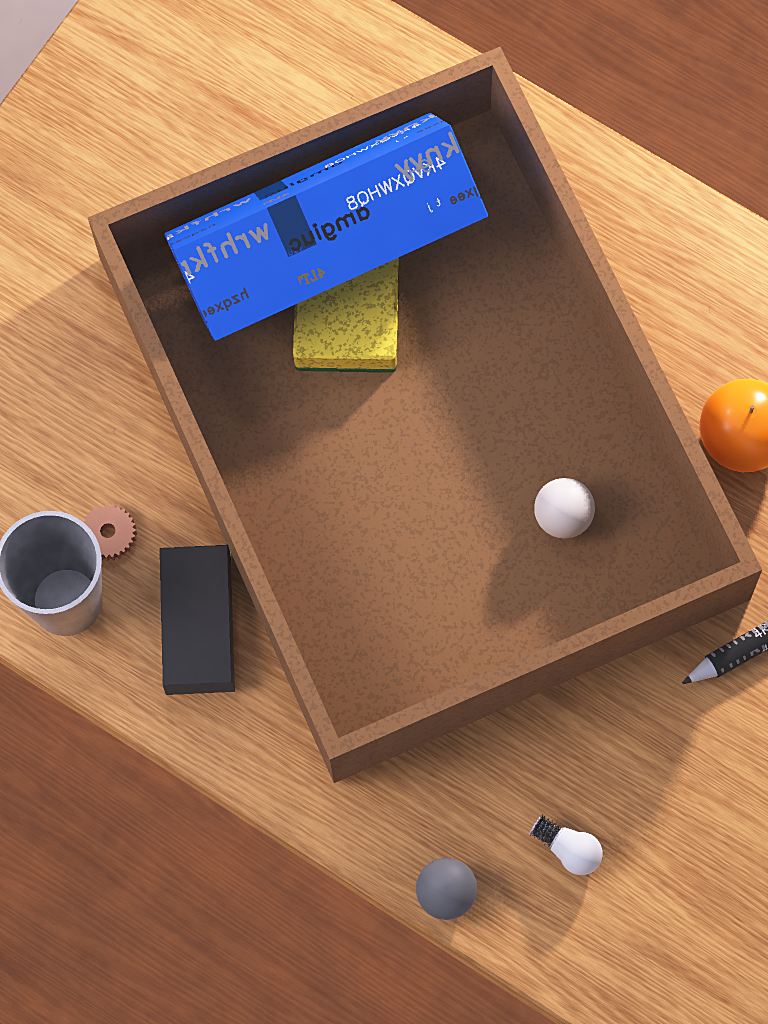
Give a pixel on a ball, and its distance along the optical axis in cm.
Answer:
(446,888), 183.8 cm

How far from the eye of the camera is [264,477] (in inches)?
76.97

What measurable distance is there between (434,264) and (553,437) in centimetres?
14.8

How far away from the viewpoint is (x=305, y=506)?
194.9 centimetres

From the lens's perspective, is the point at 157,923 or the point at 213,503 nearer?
the point at 213,503

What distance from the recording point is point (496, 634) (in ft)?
6.303

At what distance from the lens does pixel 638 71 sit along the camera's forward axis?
2934 millimetres

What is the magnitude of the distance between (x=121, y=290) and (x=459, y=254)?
0.240 m

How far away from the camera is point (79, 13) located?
205.9cm

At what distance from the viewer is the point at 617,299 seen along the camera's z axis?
1.910m

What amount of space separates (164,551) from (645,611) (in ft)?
1.046

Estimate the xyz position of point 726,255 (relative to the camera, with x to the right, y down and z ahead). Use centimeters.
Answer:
(23.4, -17.5, 199.8)

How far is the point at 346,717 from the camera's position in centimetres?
190.7

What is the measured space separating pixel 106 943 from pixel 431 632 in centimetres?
88.1

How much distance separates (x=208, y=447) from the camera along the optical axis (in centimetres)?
196.2

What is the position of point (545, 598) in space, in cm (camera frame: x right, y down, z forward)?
(10.6, 5.7, 192.8)

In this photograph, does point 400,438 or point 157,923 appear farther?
point 157,923

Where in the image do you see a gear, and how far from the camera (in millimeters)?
[116,522], 1941 millimeters
